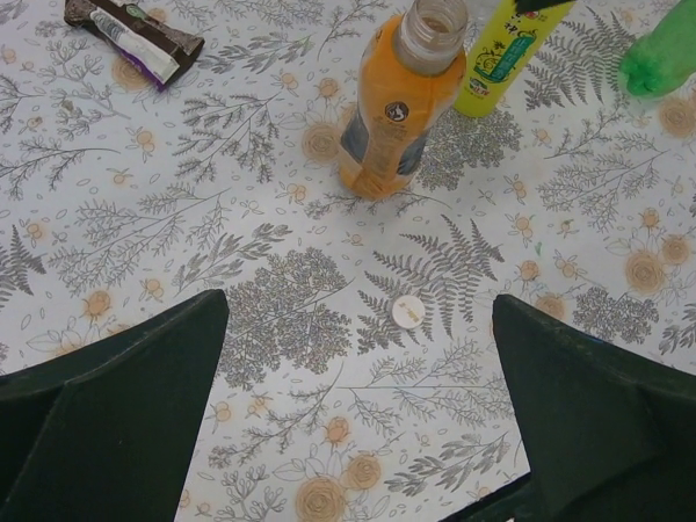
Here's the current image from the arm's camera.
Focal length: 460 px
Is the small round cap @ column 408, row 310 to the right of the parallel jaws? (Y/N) Y
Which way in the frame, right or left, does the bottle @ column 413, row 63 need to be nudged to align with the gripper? left
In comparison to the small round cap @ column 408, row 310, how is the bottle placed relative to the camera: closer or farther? closer
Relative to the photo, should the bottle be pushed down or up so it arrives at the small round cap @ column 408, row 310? down
